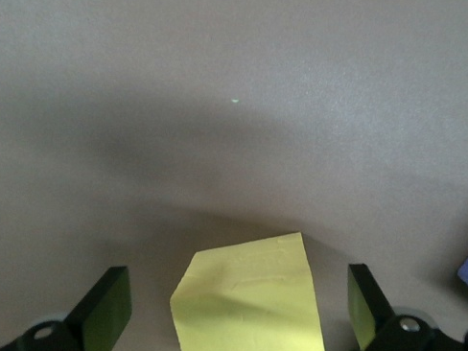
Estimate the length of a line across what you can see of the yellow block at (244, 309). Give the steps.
True span ≈ 5.9 cm
Edges: (173, 322), (315, 297)
Span in pixels = sqrt((315 - 173)^2 + (322 - 297)^2) = 144 px
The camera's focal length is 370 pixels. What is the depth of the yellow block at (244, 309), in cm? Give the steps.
Distance from the camera = focal length * true span / span in pixels = 370 * 5.9 / 144 = 15.2 cm
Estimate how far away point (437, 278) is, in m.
0.214
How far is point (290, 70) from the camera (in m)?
0.210
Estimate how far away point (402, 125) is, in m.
0.210
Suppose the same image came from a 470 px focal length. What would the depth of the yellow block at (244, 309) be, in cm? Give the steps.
Distance from the camera = focal length * true span / span in pixels = 470 * 5.9 / 144 = 19.3 cm
